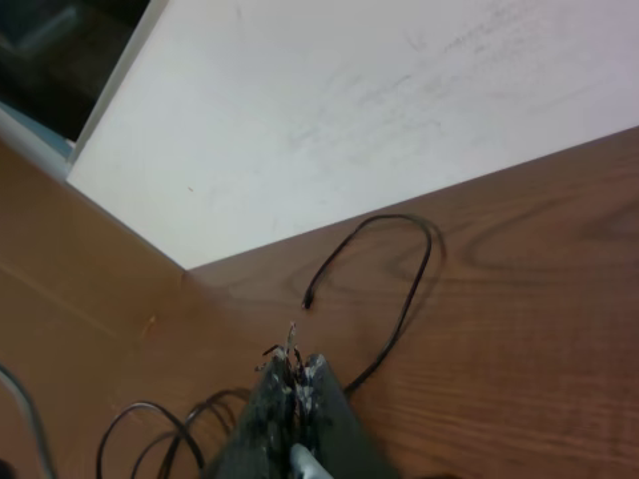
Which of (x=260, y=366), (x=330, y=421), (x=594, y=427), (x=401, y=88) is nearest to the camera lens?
(x=330, y=421)

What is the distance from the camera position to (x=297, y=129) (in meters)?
0.524

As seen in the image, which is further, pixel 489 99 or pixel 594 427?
pixel 489 99

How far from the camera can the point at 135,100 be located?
2.000 ft

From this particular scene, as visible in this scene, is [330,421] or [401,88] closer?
[330,421]

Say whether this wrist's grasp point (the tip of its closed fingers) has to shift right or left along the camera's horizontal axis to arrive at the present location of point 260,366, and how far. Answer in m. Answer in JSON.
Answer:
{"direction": "left", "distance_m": 0.068}

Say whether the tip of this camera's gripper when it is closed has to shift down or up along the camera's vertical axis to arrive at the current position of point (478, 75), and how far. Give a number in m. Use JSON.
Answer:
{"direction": "up", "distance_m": 0.178}

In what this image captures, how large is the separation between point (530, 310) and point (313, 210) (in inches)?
14.53

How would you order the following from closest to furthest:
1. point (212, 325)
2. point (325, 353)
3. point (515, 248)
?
point (515, 248) < point (325, 353) < point (212, 325)

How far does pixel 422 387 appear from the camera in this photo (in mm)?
352

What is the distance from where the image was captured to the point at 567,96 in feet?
1.223

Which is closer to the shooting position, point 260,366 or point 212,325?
point 260,366

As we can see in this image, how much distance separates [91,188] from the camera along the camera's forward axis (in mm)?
915

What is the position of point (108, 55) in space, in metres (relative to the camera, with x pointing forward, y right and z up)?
(0.640, -0.326, 0.285)

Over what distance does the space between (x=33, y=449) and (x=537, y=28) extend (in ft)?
3.386

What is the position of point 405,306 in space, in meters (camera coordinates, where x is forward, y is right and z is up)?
(0.423, 0.082, -0.065)

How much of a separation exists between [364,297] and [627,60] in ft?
0.999

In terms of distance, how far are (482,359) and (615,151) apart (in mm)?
207

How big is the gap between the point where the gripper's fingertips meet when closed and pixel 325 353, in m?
0.382

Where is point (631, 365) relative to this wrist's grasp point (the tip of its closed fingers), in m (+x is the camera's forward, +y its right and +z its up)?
(0.167, 0.187, -0.038)

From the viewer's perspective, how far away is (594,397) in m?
0.265

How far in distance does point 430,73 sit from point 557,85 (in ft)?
0.339

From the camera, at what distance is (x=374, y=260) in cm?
51.2

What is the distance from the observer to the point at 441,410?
32.8 centimetres

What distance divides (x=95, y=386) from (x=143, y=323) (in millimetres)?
164

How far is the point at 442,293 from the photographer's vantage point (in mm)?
404

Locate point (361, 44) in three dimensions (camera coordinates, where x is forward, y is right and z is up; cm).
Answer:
(40.4, 3.8, 18.2)
